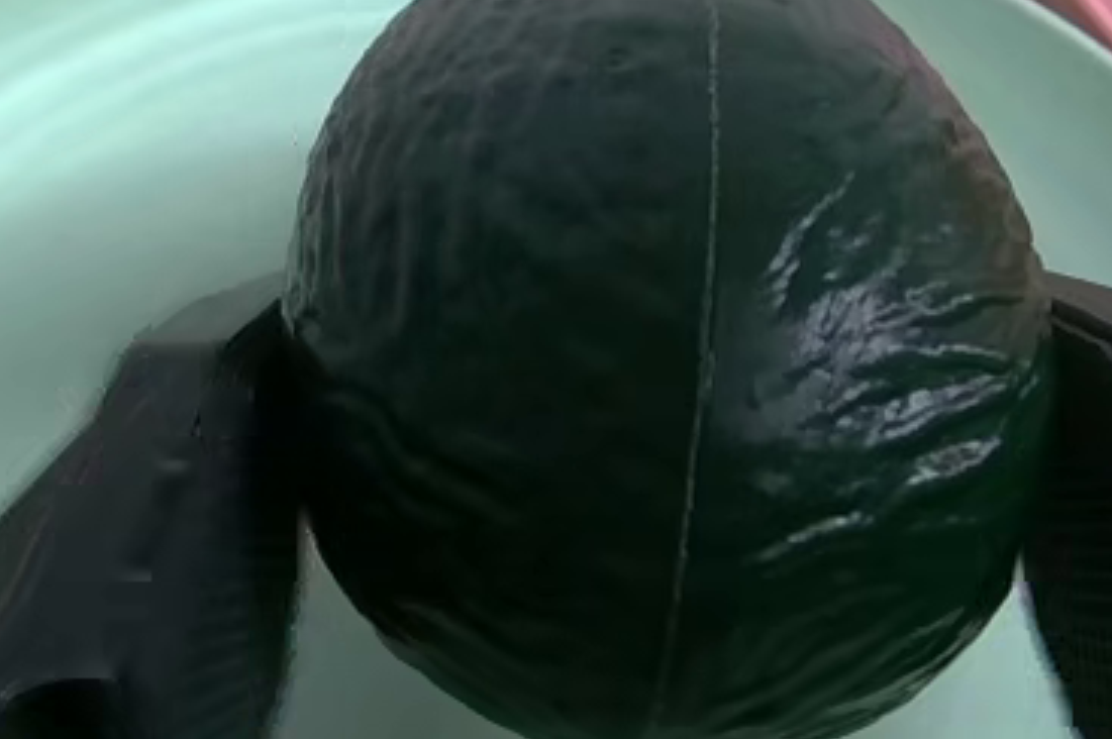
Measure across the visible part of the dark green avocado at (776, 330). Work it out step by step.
True size ~ 5.0 cm
Edge pixels: (307, 378), (1046, 303)
Size in pixels = sqrt((1046 - 307)**2 + (378 - 303)**2) = 743 px
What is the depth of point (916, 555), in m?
0.071
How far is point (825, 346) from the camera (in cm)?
7.0
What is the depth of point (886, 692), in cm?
7.6
